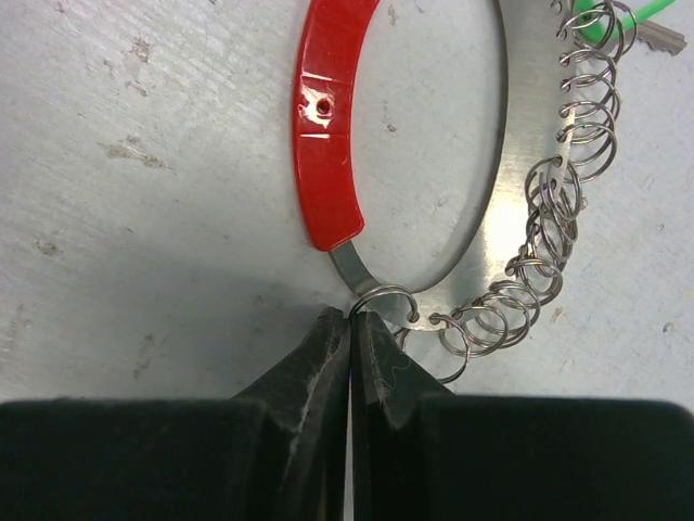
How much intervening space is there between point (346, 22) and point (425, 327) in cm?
9.8

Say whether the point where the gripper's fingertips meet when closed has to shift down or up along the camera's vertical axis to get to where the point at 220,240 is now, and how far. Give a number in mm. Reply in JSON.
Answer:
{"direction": "up", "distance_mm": 24}

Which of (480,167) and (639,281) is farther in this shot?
(639,281)

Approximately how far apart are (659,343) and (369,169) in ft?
0.508

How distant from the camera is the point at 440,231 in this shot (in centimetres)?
15.7

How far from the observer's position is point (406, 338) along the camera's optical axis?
16.1cm

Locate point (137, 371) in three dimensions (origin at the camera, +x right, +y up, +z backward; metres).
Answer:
(-0.061, -0.032, -0.138)

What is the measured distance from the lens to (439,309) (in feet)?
0.531

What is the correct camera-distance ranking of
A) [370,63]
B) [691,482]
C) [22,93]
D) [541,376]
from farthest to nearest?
[541,376] → [370,63] → [22,93] → [691,482]

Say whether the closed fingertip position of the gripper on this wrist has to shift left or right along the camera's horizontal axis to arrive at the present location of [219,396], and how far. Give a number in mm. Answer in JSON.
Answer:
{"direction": "left", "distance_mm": 40}

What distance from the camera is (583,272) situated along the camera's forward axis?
0.180 m

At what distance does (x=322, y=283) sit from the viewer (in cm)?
14.9

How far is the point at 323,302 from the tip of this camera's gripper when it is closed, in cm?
0.9

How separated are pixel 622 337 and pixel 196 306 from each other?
169 mm

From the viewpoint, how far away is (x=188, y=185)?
13.1 cm

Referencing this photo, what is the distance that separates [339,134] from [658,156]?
5.12 inches

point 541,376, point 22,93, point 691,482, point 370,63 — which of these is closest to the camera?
point 691,482

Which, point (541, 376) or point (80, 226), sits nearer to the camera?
point (80, 226)

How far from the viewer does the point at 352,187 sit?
0.468 feet

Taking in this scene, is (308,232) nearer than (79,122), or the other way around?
(79,122)

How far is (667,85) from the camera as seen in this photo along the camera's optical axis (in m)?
0.173

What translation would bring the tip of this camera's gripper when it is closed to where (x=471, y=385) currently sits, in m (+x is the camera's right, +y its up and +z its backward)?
(0.046, -0.029, -0.025)

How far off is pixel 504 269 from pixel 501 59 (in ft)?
0.230

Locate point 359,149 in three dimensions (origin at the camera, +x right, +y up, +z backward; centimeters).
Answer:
(0.4, 3.4, -14.3)

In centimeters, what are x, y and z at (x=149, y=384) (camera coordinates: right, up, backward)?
(-5.8, -3.7, -14.0)

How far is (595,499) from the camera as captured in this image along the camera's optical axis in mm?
29

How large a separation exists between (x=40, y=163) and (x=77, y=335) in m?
0.047
